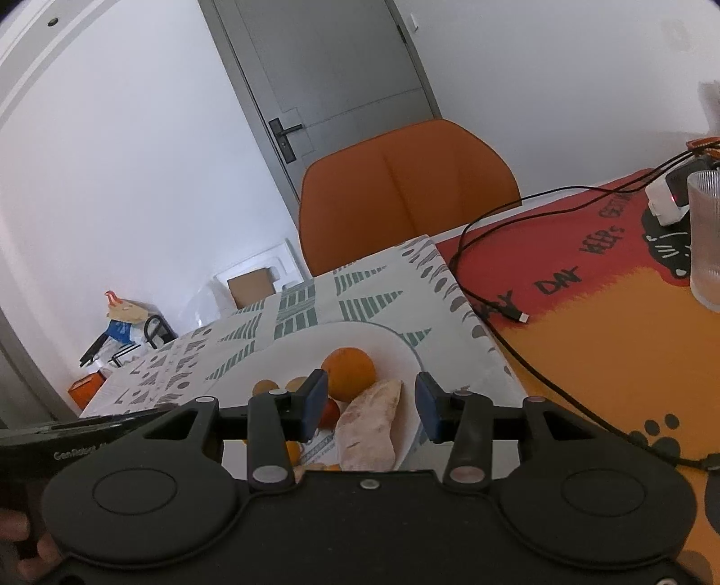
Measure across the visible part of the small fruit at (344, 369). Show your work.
True size ≈ 3.6 cm
Endpoints: (331, 352), (361, 392)
Size in the image = √((361 − 331)² + (392 − 352)²) = 50 px
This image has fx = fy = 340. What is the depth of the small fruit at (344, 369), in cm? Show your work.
Distance = focal length × true size / size in the image = 340 × 3.6 / 50 = 24.5 cm
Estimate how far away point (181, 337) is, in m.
0.52
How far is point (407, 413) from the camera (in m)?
0.19
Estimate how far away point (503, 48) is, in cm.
71.8
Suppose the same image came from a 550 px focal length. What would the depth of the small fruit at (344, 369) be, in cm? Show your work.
Distance = focal length × true size / size in the image = 550 × 3.6 / 50 = 39.6 cm
